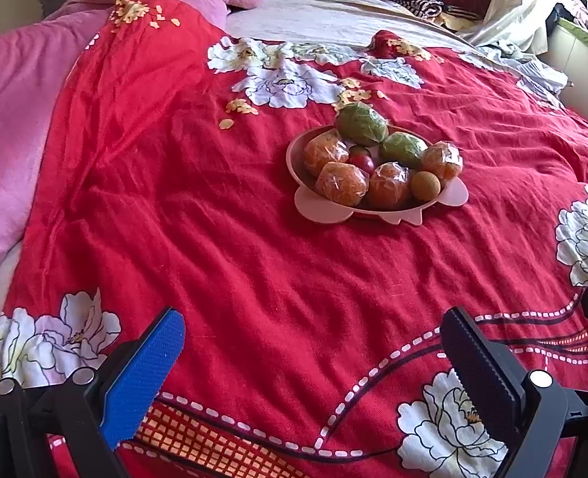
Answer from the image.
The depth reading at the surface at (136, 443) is five inches.
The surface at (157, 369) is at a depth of four inches.
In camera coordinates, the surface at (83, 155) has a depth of eleven inches.
